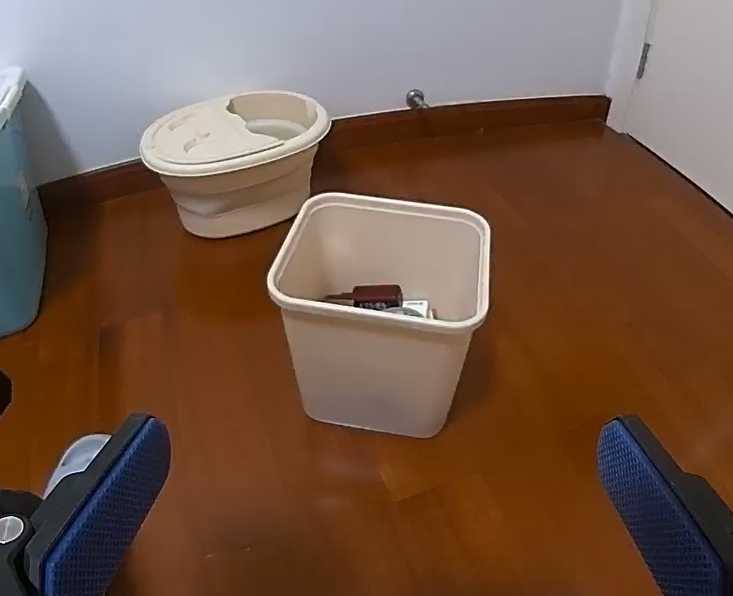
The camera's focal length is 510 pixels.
depth of the point at (287, 244)
No need to be exact. -> The point at (287, 244) appears at a camera distance of 60 cm.
The point at (725, 377) is less than 200 cm from camera, true? (yes/no) -> Yes.
how much further back is the point at (694, 81) compared to the point at (12, 419)
No need to be exact. -> Seen from the camera, the point at (694, 81) lies further off than the point at (12, 419) by about 43 cm.
